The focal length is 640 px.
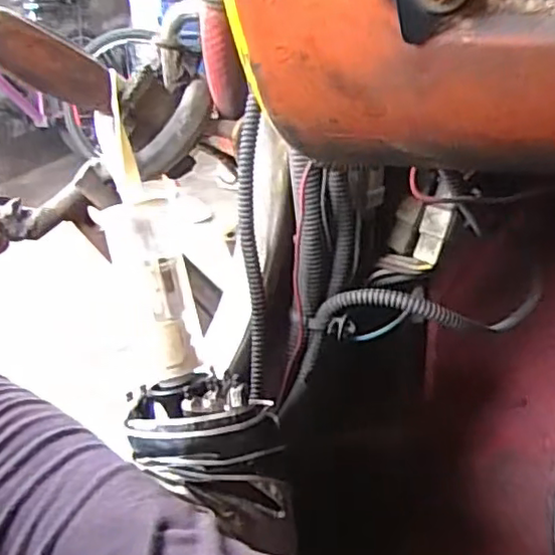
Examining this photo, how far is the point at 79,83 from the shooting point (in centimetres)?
30.9

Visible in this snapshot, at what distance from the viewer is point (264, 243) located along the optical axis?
331 mm

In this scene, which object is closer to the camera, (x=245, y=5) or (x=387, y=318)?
(x=245, y=5)

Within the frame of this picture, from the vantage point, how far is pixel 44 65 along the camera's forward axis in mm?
299

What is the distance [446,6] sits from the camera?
148 millimetres

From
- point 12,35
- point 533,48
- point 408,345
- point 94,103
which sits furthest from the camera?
point 408,345

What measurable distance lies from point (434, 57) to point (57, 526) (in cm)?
18.5

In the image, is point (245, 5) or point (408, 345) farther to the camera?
point (408, 345)

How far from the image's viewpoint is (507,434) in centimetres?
52.3

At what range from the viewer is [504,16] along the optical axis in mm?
150

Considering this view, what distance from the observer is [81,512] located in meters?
0.213

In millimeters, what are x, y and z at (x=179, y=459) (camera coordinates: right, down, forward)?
(-43, 80, 277)

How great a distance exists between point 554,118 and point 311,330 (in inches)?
7.70

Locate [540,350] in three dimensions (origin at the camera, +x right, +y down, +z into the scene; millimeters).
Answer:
(215, 60, 530)

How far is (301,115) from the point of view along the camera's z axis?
7.62 inches

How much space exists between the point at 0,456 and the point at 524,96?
0.212 meters

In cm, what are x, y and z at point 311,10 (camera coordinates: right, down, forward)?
(0.8, -6.7, 16.2)

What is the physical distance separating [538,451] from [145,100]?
0.407m

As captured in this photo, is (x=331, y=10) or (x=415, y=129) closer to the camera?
(x=331, y=10)

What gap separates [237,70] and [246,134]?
1.36 inches

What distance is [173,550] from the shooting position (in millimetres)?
200

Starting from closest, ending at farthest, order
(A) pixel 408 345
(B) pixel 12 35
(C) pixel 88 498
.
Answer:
(C) pixel 88 498, (B) pixel 12 35, (A) pixel 408 345

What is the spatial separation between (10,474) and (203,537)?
76mm
